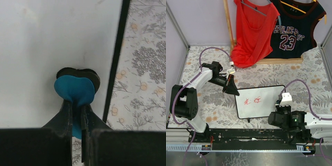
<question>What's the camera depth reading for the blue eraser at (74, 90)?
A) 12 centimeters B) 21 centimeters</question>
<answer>A)</answer>
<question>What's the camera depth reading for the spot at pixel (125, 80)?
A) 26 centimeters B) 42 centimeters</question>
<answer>A)</answer>
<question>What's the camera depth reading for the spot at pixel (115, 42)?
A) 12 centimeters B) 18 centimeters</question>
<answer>A)</answer>
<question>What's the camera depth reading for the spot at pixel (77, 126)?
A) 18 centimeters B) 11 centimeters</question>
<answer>B)</answer>
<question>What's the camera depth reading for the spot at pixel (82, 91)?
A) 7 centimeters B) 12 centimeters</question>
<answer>B)</answer>
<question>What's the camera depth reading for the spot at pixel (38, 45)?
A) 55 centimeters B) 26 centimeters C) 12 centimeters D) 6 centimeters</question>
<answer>C)</answer>
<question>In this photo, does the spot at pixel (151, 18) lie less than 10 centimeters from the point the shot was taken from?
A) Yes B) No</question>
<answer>B)</answer>
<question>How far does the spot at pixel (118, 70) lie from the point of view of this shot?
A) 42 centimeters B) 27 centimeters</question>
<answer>B)</answer>
